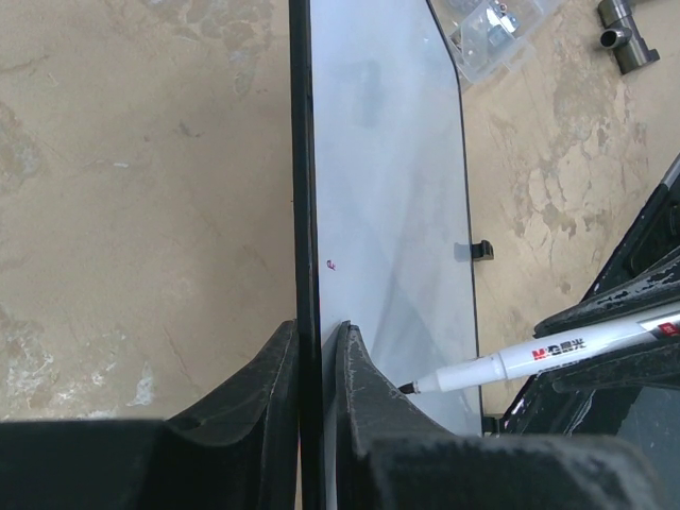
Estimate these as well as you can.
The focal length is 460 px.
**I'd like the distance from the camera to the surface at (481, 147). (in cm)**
The camera is 44.5 cm from the surface at (481, 147).

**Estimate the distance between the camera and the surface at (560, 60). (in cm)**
49.9 cm.

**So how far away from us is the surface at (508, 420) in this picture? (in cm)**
Maybe 41.6 cm.

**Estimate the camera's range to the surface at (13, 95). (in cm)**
About 31.0 cm from the camera.

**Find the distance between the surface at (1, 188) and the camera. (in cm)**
Approximately 30.1 cm.

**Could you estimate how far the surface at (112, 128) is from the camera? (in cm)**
About 32.9 cm from the camera.

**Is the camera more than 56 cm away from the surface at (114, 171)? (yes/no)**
no

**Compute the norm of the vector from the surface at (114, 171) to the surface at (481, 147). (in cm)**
I'd say 32.6 cm.

